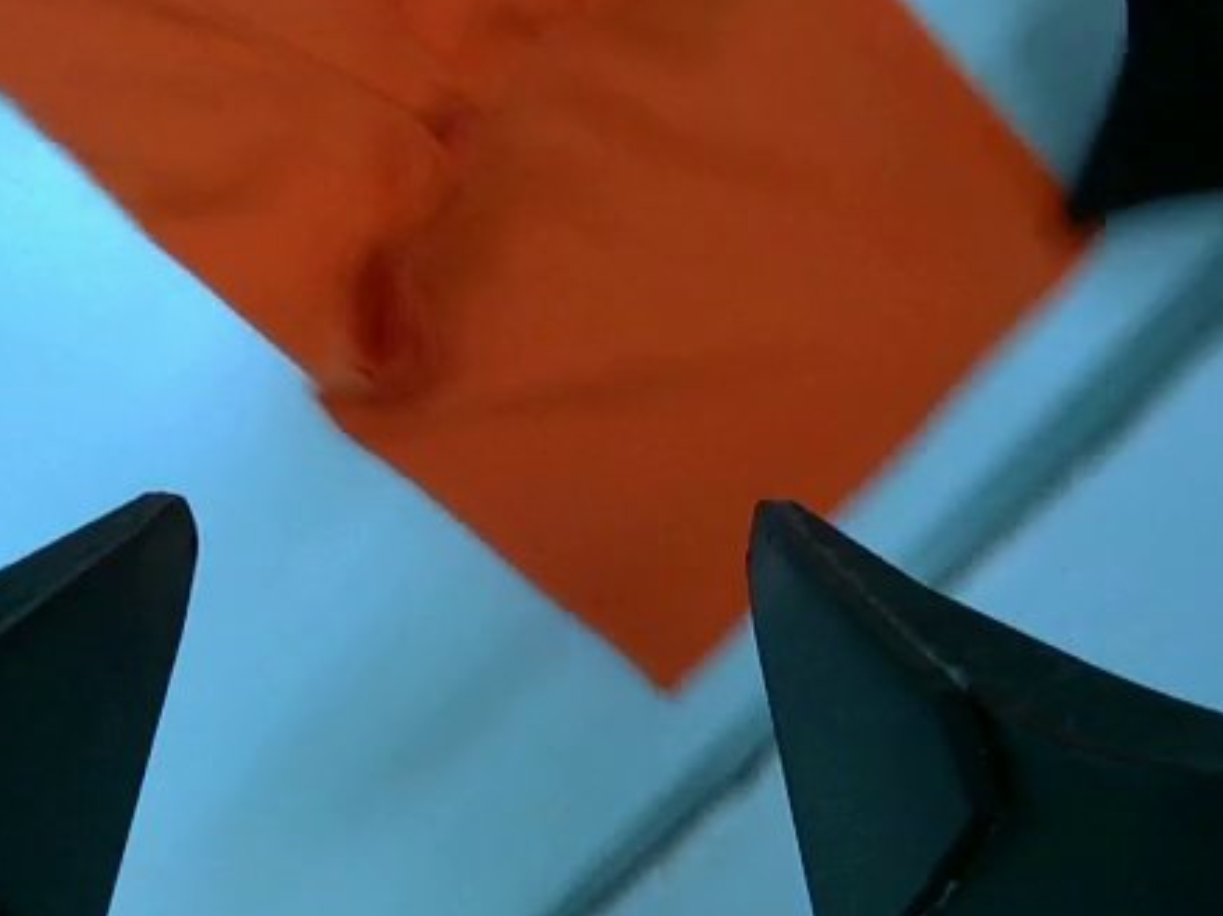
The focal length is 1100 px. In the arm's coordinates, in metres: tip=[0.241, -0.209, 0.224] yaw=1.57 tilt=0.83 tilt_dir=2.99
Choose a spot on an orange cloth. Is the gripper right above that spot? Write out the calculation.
Orange cloth: pixel (434, 23)
Going straight down, the gripper lands at: (387, 406)
Offset right in the picture: about 0.016 m
Offset up in the picture: about 0.123 m
Picture right, in the arm's axes = (cos(yaw), sin(yaw)) = (cos(1.57), sin(1.57)) = (0.001, 1.000)
Picture up, in the arm's axes = (-sin(yaw), cos(yaw)) = (-1.000, 0.001)
Move = offset right * picture right + offset up * picture up = 0.016 * (0.001, 1.000) + 0.123 * (-1.000, 0.001) = (-0.123, 0.016) m
New position = tip + move = (0.241, -0.209) + (-0.123, 0.016) = (0.118, -0.193) m
Distance to move = sqrt((-0.123)^2 + 0.016^2) = 0.124 m
Lined up (within 0.02 m)? 0.124 >= 0.02, so no
